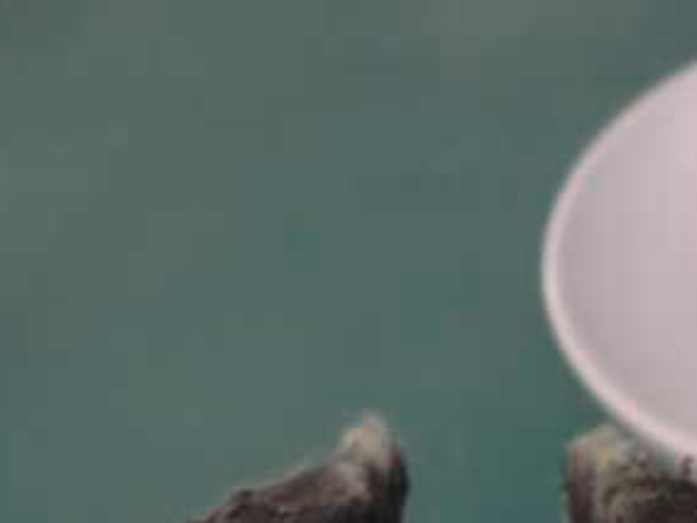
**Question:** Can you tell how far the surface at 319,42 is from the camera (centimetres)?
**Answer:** About 59.7 centimetres.

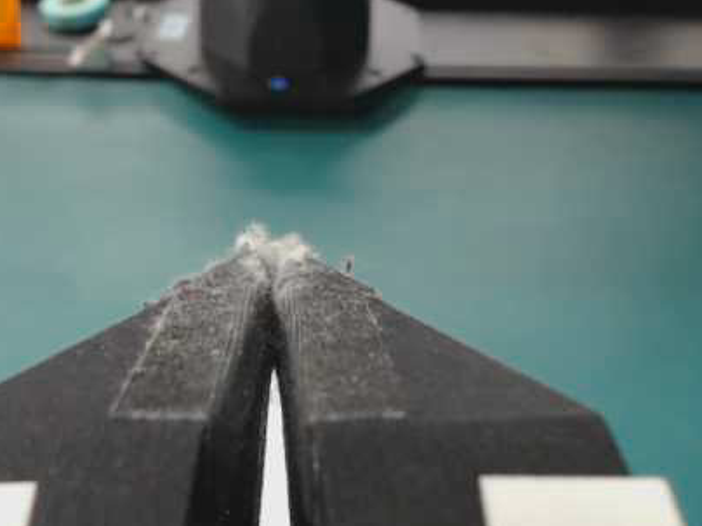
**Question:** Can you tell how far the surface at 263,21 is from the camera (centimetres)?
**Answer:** About 76.2 centimetres.

